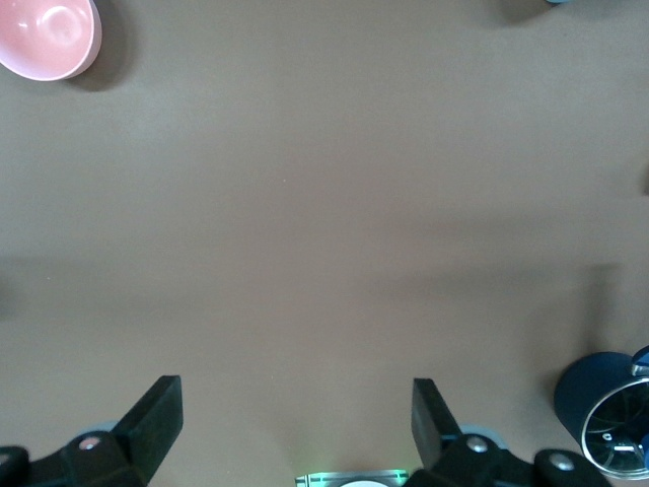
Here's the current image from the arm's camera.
camera to the point at (511, 448) distance pls
In inches, please. Roughly is fine.
The camera is separated from the point at (511, 448) by 26 in.
Report the depth value at the point at (545, 271). In inches, please. Roughly is fine.
The depth at the point at (545, 271) is 23 in.
What distance is the point at (93, 300) from the camera at? In inches, please. Roughly is fine.
In this image, the depth of the point at (93, 300) is roughly 23 in.
